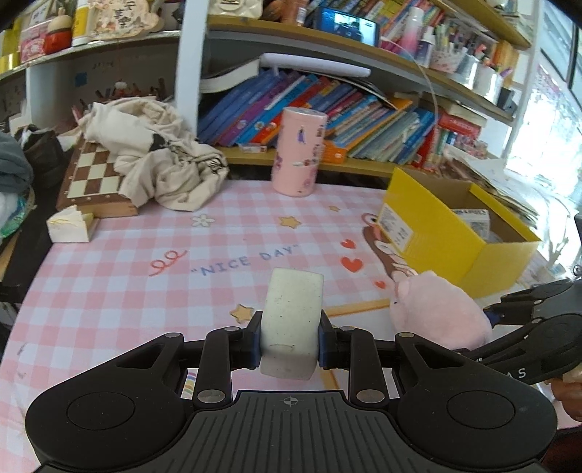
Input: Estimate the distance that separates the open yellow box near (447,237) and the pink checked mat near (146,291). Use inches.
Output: Just about 15.2 in.
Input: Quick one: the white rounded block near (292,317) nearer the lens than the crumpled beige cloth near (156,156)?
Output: yes
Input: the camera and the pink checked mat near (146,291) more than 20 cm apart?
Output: yes
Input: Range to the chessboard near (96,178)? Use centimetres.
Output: That's 34.3 cm.
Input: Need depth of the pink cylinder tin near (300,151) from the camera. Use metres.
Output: 0.458 m from the camera.
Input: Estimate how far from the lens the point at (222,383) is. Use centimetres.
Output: Approximately 6.5 cm.
